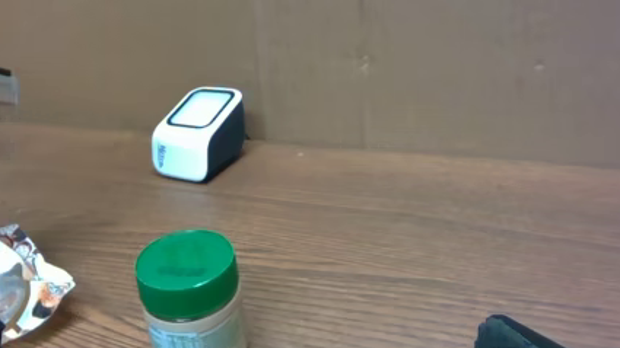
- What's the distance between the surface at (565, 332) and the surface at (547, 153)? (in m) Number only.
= 0.290
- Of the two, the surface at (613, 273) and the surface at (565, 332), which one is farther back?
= surface at (613, 273)
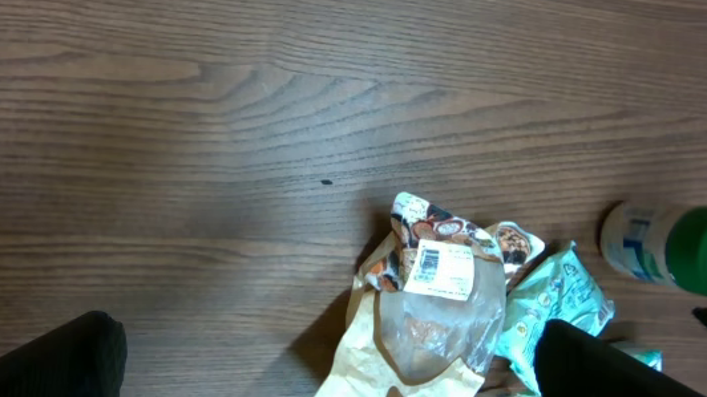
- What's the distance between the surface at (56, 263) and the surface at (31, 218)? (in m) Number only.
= 0.034
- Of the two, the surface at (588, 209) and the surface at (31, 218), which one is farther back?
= surface at (588, 209)
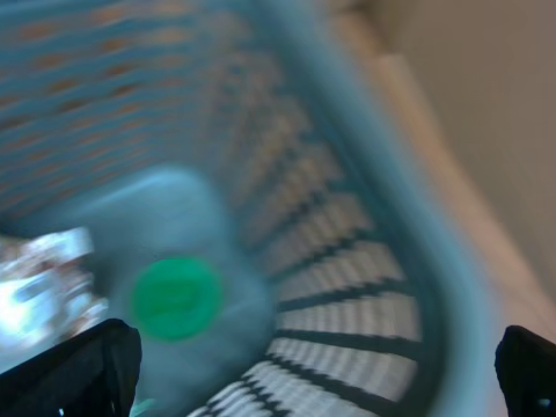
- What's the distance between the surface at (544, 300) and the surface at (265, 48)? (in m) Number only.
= 0.567
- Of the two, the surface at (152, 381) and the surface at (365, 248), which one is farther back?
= surface at (152, 381)
